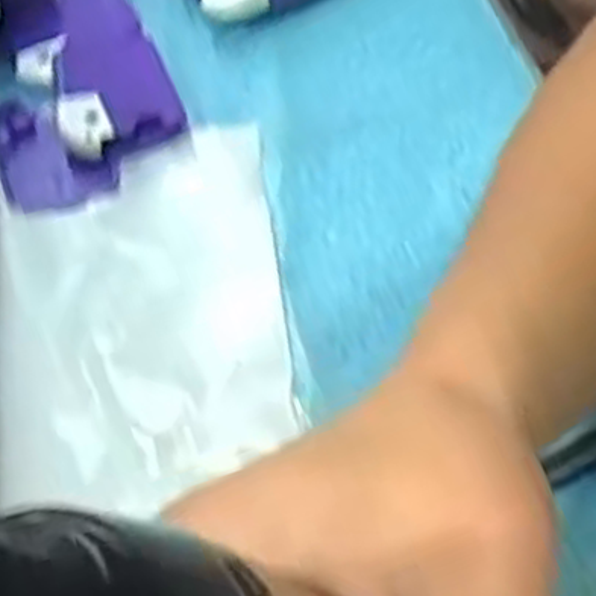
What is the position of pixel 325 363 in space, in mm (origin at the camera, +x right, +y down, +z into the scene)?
(10, 24, 413)

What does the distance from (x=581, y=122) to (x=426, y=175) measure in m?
0.125

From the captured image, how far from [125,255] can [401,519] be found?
10.61 inches

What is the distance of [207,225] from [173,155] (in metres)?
0.040

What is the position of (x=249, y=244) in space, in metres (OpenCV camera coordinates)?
(-0.019, -0.021, 0.449)

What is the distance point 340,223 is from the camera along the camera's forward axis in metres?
0.456

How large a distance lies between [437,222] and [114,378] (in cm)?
14.3

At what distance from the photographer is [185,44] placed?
50.4cm

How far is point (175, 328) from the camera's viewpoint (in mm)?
424

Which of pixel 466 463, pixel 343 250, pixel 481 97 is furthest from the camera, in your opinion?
pixel 481 97

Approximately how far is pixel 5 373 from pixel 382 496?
234 millimetres

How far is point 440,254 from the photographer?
445mm

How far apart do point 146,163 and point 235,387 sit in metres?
0.120

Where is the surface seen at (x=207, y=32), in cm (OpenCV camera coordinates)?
(-4.1, -11.9, 50.7)

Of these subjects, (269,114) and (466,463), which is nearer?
(466,463)

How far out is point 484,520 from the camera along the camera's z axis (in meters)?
0.194

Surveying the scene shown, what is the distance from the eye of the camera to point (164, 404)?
40.1 centimetres

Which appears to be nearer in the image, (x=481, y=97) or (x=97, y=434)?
(x=97, y=434)

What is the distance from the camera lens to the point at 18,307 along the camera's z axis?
0.426 m

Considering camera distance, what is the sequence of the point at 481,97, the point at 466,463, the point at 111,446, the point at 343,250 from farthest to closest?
the point at 481,97
the point at 343,250
the point at 111,446
the point at 466,463

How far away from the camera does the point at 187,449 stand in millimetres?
391

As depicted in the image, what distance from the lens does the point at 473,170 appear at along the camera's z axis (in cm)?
46.7

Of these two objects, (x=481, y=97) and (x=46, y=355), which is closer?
(x=46, y=355)
